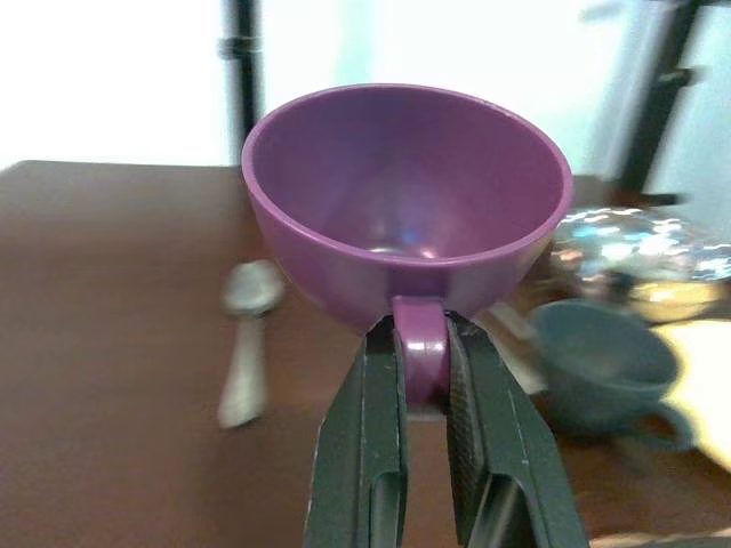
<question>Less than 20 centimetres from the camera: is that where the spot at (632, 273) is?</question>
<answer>no</answer>
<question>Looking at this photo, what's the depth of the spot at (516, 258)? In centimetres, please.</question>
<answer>11.3 centimetres</answer>
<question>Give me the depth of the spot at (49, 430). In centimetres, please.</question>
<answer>26.9 centimetres</answer>
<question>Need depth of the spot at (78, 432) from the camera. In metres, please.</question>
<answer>0.271 metres</answer>
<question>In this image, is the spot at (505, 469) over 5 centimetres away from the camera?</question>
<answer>yes</answer>
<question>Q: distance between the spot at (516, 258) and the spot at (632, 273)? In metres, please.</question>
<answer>0.374 metres</answer>
